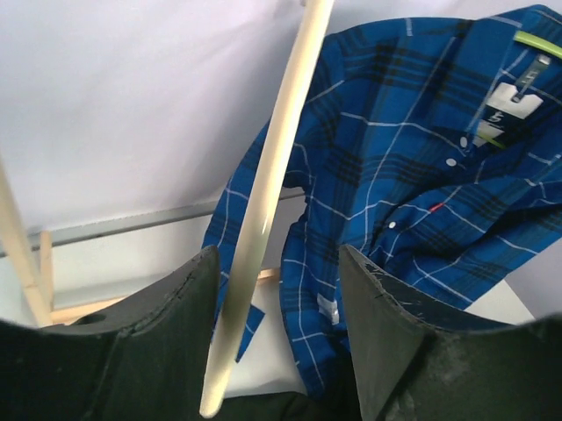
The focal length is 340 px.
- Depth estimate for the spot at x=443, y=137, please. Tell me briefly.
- 42.1 cm.
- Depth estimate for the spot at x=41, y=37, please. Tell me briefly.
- 30.6 cm.
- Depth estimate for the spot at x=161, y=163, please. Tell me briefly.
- 51.3 cm.
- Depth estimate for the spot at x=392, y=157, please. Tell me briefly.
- 44.4 cm.
